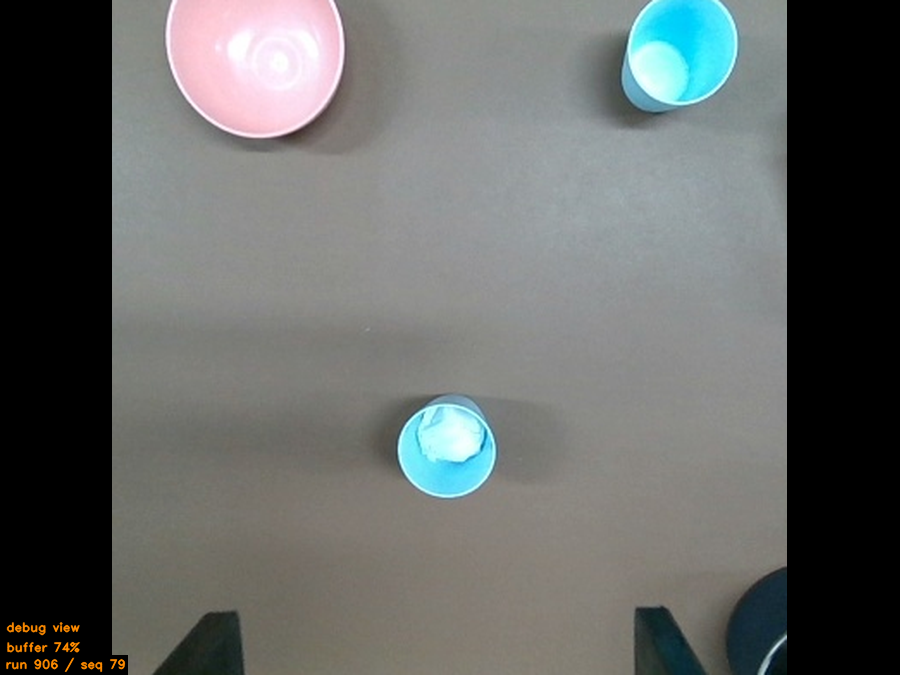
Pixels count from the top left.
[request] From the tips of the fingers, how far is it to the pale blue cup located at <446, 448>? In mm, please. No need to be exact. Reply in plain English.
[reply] Around 416mm, I'd say.
